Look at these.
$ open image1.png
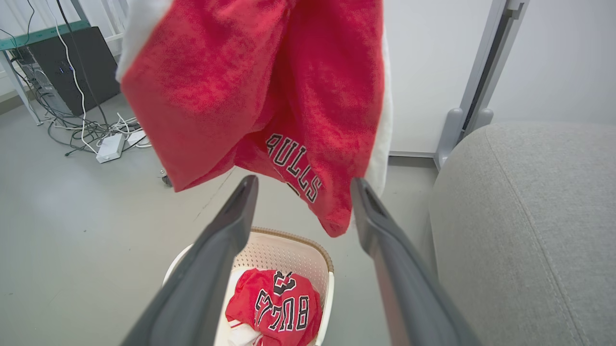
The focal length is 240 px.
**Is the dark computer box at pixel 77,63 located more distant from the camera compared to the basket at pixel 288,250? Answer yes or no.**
Yes.

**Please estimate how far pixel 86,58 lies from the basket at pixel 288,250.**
200.1 cm.

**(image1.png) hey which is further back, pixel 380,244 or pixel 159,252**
Pixel 159,252.

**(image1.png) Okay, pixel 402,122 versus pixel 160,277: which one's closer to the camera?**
Pixel 160,277.

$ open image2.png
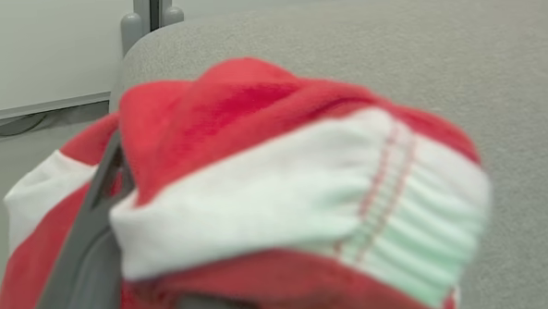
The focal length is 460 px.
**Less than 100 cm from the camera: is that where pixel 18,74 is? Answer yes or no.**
Yes.

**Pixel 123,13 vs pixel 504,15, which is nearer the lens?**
Pixel 504,15.

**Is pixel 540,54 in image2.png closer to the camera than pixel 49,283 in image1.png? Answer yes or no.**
Yes.

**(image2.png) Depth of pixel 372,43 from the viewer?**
48.2 cm.

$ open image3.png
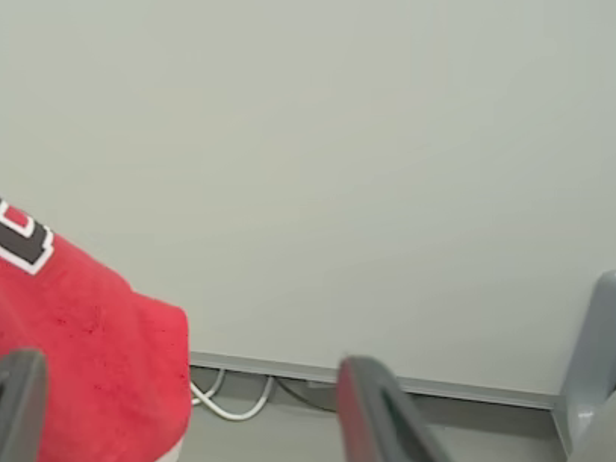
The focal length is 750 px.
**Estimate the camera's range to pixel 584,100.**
70.4 cm.

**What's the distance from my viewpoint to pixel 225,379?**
94.6 cm.

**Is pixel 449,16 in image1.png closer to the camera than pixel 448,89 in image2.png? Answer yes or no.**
No.

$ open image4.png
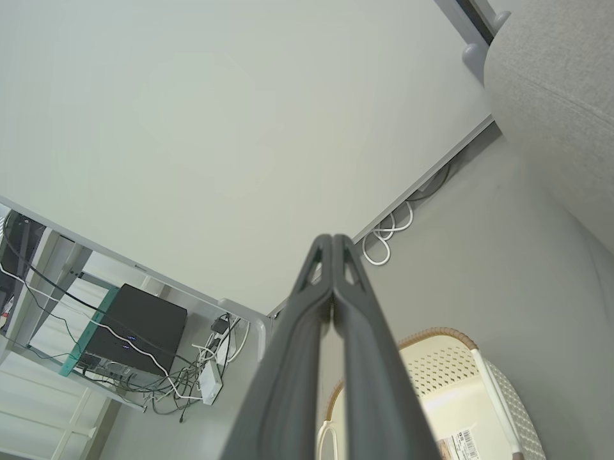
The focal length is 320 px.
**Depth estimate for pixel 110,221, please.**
85.2 cm.

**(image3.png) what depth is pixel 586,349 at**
81.4 cm.

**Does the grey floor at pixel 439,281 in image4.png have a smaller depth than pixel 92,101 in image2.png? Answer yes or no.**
Yes.

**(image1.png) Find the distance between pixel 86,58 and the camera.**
152.3 cm.

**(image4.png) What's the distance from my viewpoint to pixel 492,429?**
43.6 cm.

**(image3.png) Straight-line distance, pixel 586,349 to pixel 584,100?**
26.5 cm.

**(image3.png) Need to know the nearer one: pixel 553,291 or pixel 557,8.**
Pixel 557,8.

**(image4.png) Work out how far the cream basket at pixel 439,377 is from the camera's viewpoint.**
50.0 cm.

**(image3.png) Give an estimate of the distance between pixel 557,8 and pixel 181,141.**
35.1 cm.

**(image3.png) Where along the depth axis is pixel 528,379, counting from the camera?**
84.1 cm.

